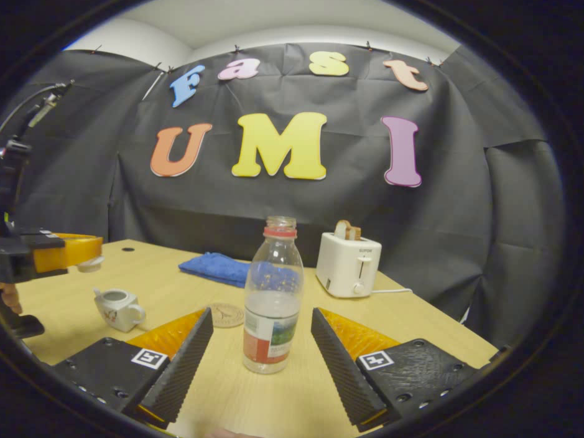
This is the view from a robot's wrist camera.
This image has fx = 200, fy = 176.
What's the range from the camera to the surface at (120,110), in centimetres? About 69.6 cm.
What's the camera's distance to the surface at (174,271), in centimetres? About 52.4 cm.
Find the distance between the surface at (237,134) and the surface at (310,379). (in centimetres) About 92.2 cm.
